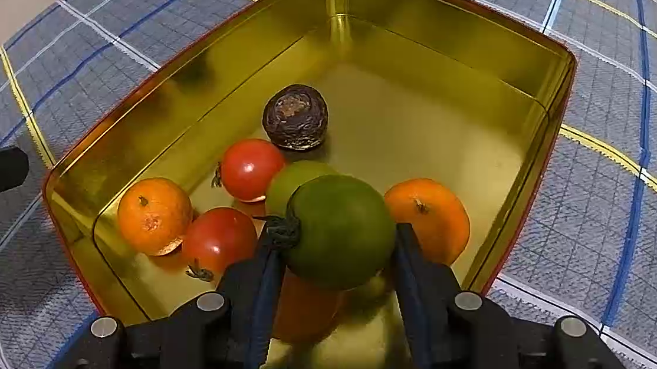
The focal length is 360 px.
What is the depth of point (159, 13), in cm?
30.3
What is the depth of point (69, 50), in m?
0.285
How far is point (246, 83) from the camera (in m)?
0.228
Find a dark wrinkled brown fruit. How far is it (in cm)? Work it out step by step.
Pixel: (296, 113)
Opposite edges: (295, 84), (295, 150)
Span in the image = 150 − 84 = 66 px
Real span ≈ 3.5 cm
Depth = focal length × real span ÷ span in the image = 360 × 3.5 ÷ 66 = 19.1 cm
